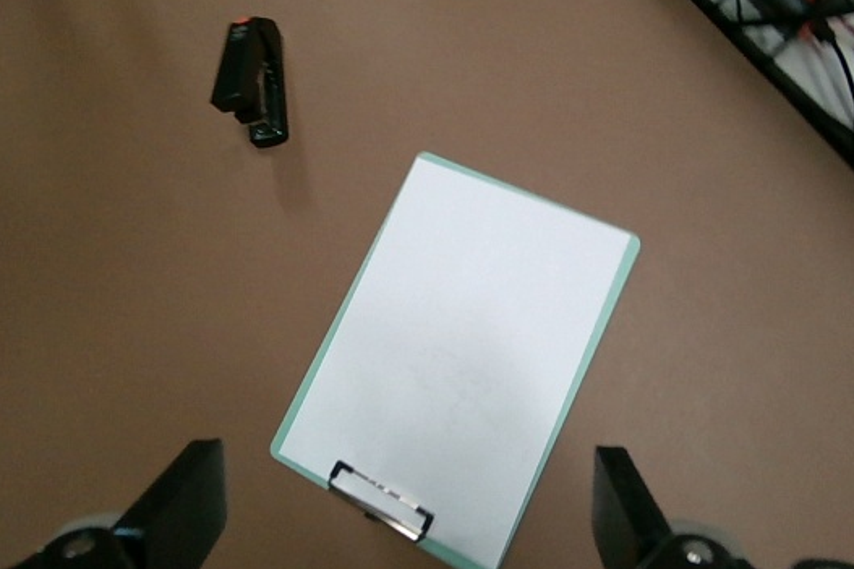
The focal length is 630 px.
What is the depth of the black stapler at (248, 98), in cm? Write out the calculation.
True size ≈ 12.1 cm
Edges: (243, 21), (252, 144)
Size in pixels = √((252 - 243)² + (144 - 21)²) = 123 px
Distance = focal length · true size / size in pixels = 630 · 12.1 / 123 = 62.0 cm
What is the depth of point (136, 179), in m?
0.663
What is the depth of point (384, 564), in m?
0.512
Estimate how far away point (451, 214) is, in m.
0.579
